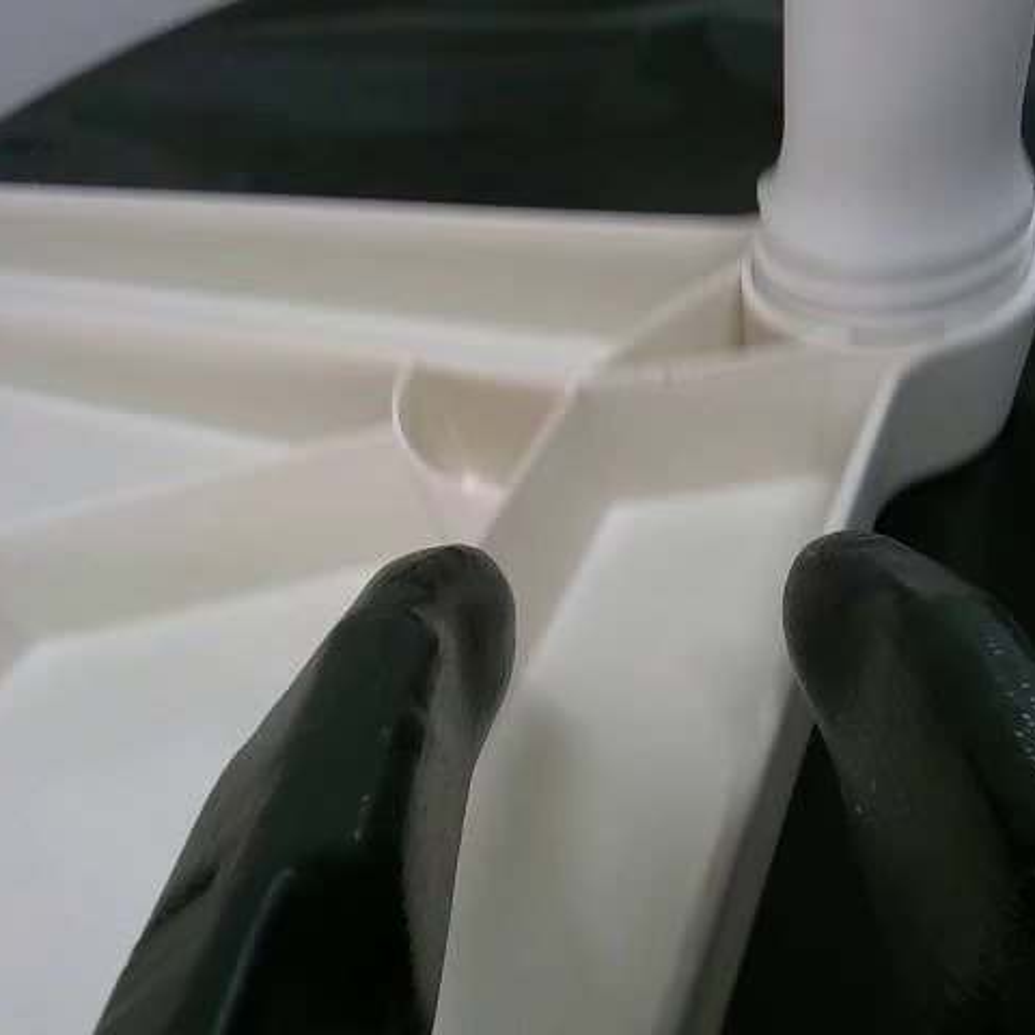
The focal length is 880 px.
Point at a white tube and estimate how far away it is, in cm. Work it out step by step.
Pixel: (898, 231)
Endpoints: (775, 170), (1029, 170)
Span in the image = 1029 - 775 = 254 px
Real span ≈ 4.2 cm
Distance from the camera = focal length * real span / span in the image = 880 * 4.2 / 254 = 14.6 cm
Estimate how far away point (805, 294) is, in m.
0.15
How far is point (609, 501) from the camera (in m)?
0.16
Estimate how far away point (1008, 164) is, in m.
0.14
